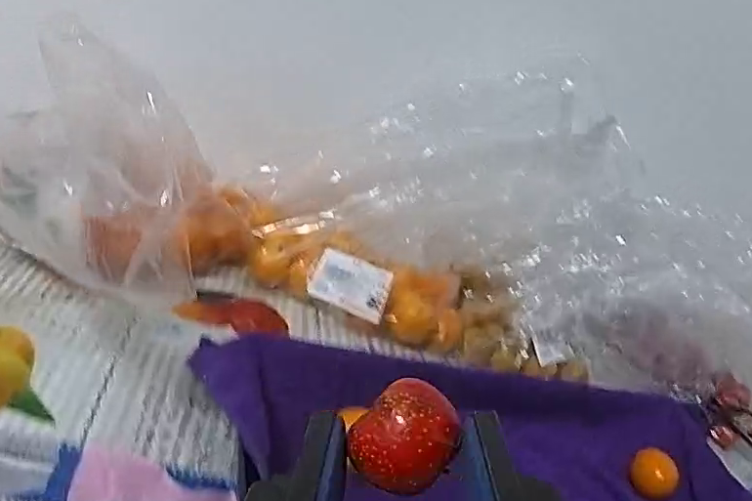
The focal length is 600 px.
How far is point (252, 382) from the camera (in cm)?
29.2
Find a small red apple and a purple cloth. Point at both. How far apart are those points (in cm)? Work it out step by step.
Small red apple: pixel (405, 445), depth ~ 11.6 cm
Purple cloth: pixel (569, 468), depth ~ 37.1 cm
Offset in the image plane ~ 14.3 cm
Depth offset = 37.1 - 11.6 = 25.5 cm
Total distance = sqrt(offset in the image plane**2 + depth offset**2) = sqrt(14.3**2 + 25.5**2) = 29.2 cm
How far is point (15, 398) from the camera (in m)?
0.256
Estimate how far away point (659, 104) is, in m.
0.511
